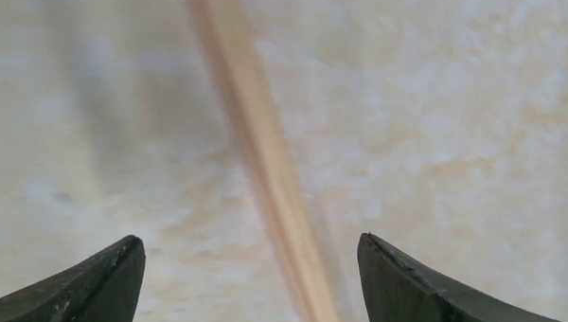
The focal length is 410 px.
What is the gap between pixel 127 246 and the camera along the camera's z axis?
0.413 feet

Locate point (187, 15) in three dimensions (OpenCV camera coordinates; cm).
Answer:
(-4.6, -6.9, 19.6)

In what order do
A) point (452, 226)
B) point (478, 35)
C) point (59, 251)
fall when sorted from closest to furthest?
point (59, 251) < point (478, 35) < point (452, 226)

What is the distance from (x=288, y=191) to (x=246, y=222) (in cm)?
3.0

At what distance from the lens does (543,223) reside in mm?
310

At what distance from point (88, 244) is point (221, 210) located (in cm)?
7.2

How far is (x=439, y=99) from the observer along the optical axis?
0.253 meters

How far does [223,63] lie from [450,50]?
133 millimetres

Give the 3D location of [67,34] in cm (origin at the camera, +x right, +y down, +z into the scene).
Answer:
(-9.7, -5.7, 18.1)

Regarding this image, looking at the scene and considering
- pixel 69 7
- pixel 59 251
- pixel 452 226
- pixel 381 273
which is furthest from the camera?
pixel 452 226

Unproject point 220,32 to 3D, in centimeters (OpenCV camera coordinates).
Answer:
(-3.2, -6.2, 20.2)

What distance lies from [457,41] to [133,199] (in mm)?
203

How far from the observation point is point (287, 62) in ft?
0.711

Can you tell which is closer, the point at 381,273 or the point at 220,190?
the point at 381,273

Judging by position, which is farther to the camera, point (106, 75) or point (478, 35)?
point (478, 35)

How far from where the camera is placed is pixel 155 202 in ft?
0.700

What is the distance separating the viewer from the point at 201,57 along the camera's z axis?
0.664 ft

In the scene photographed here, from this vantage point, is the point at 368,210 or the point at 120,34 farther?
the point at 368,210

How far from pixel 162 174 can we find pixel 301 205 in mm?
82

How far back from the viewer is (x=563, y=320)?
350 millimetres

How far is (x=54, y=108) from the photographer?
0.187m

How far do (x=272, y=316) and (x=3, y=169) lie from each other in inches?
6.79

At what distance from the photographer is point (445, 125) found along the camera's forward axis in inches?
10.19
